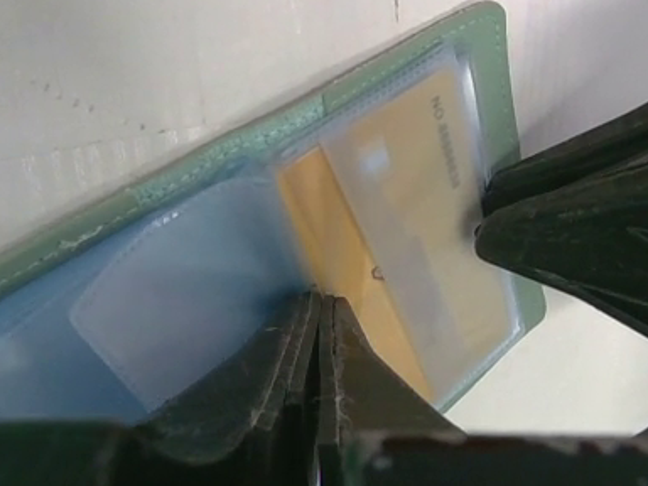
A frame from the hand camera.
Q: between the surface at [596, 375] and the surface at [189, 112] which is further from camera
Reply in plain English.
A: The more distant is the surface at [596, 375].
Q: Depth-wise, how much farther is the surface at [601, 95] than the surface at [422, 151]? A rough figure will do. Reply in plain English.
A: Looks like 4 cm.
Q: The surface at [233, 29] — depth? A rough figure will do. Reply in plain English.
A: The surface at [233, 29] sits about 13 cm away.
